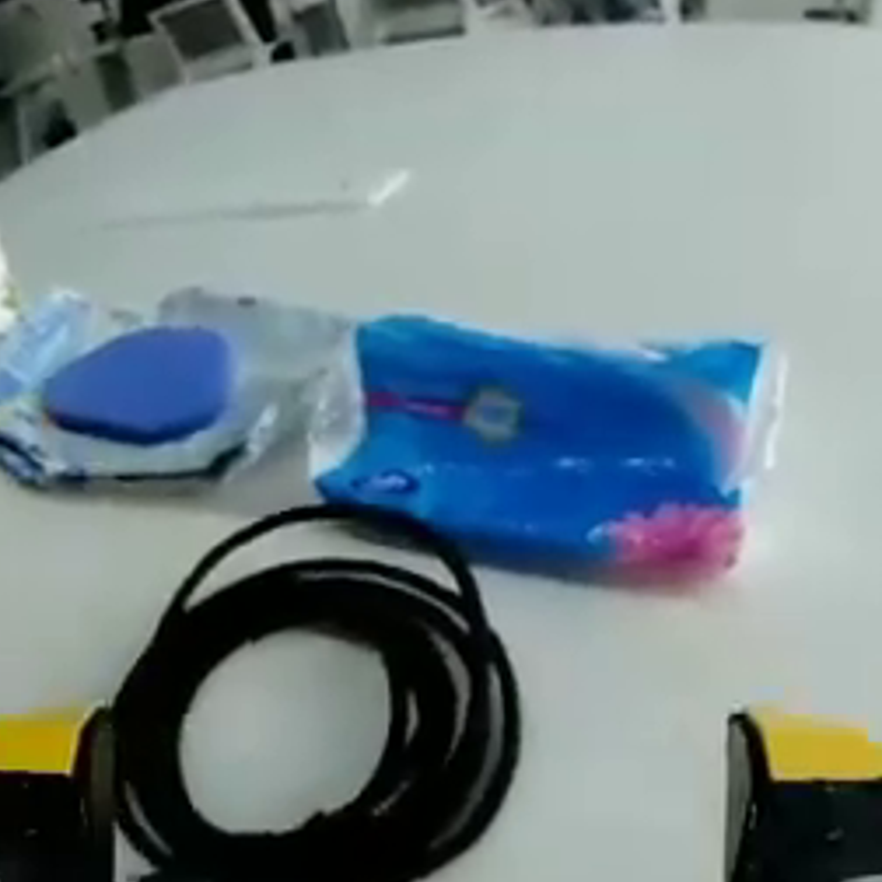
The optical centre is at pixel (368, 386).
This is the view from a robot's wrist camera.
xyz of the blue pouch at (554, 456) relative to the camera, in mm, axes x right, y down, z forward. (46, 20, 227)
